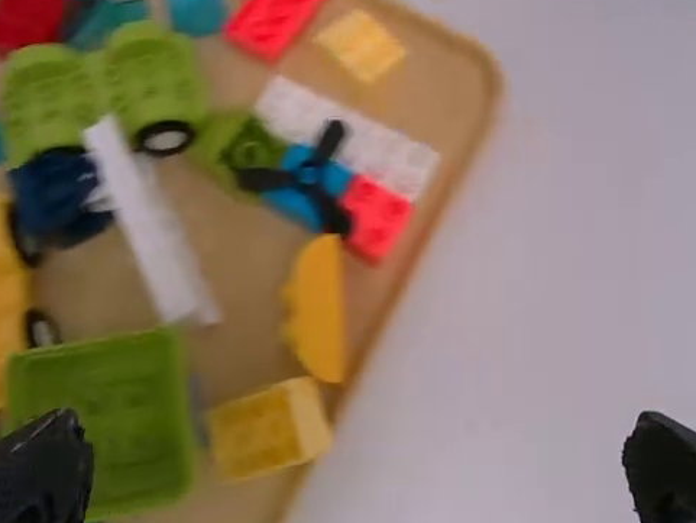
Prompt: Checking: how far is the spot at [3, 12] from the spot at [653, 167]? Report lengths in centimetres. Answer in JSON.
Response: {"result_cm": 35.8}

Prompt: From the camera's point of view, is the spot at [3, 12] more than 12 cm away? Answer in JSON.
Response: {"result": true}

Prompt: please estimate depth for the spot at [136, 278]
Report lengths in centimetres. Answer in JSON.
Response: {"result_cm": 27.1}

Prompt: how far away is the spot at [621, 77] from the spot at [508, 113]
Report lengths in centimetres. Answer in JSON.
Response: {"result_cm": 7.6}

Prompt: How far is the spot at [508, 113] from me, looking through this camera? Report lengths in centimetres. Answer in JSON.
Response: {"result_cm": 31.1}

